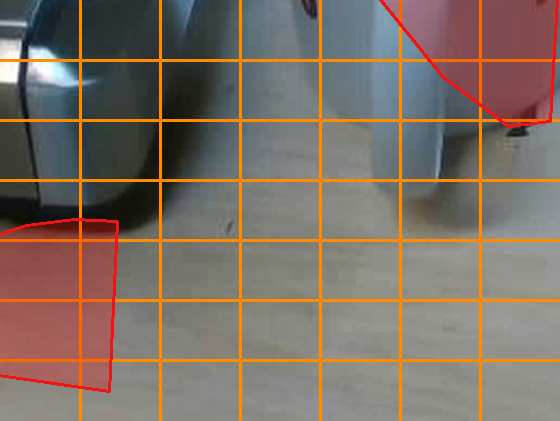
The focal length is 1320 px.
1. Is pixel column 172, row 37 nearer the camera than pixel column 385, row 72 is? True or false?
False
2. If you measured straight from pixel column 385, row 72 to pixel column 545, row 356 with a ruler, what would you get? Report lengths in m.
0.082 m
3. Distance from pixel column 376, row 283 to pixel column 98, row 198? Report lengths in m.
0.076 m
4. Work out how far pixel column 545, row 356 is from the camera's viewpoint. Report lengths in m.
0.325 m
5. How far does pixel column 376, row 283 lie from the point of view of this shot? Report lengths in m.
0.345 m
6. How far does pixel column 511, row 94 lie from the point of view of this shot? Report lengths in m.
0.365 m
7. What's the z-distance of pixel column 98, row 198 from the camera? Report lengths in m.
0.349 m
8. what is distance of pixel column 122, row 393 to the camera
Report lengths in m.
0.331 m
